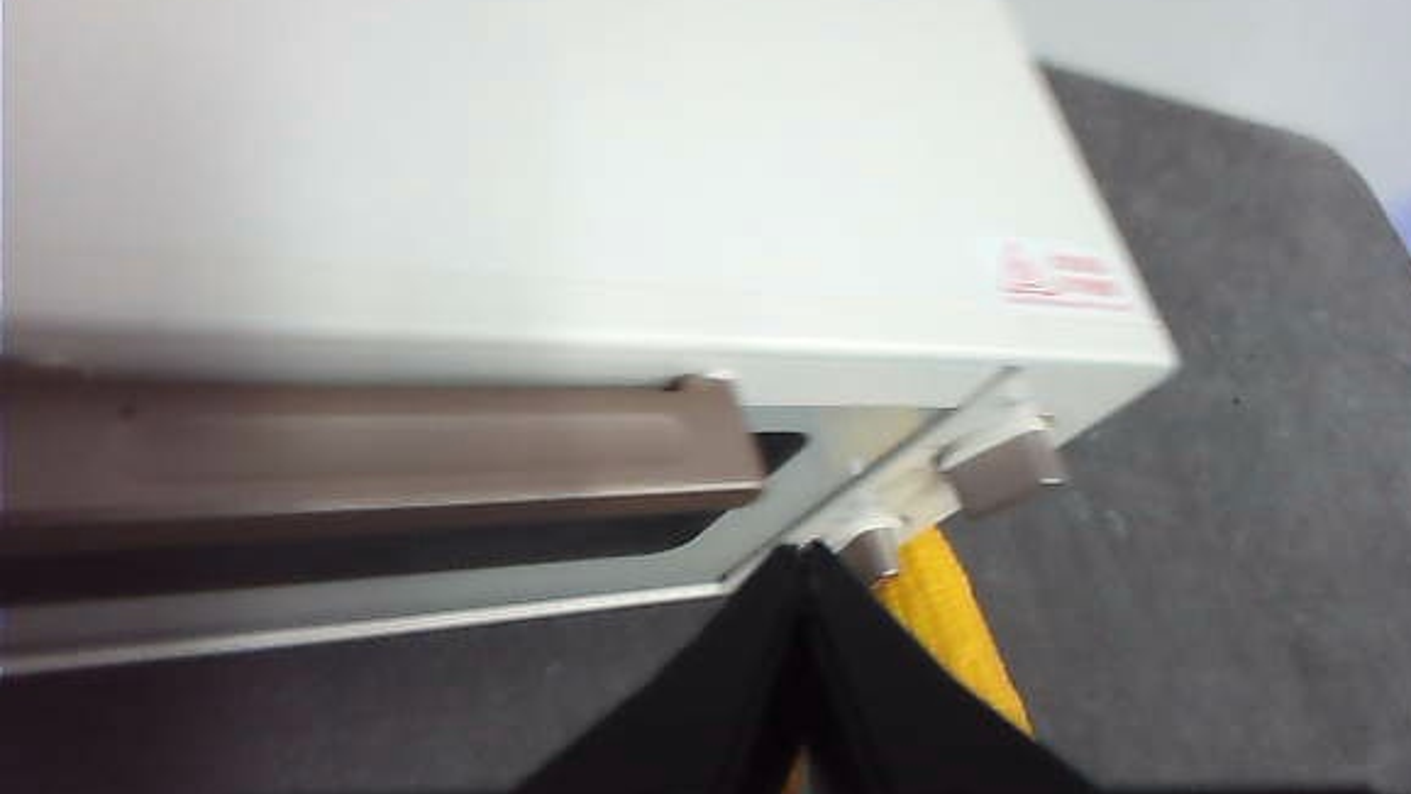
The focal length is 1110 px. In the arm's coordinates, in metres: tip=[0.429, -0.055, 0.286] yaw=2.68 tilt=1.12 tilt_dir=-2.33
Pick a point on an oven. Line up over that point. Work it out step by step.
Oven: at (535, 135)
Spot straight below the gripper: (594, 784)
Gap right in the picture ≈ -0.030 m
Gap up in the picture ≈ 0.125 m
Picture right, in the arm's axes = (cos(yaw), sin(yaw)) = (cos(2.68), sin(2.68)) = (-0.895, 0.445)
Picture up, in the arm's axes = (-sin(yaw), cos(yaw)) = (-0.445, -0.895)
Move = gap right × picture right + gap up × picture up = -0.030 × (-0.895, 0.445) + 0.125 × (-0.445, -0.895) = (-0.029, -0.125) m
Goal = tip + move = (0.429, -0.055) + (-0.029, -0.125) = (0.400, -0.180) m
Length of the move = √((-0.029)² + (-0.125)²) = 0.128 m
Lined up already (within 0.02 m)? 0.128 ≥ 0.02, so no
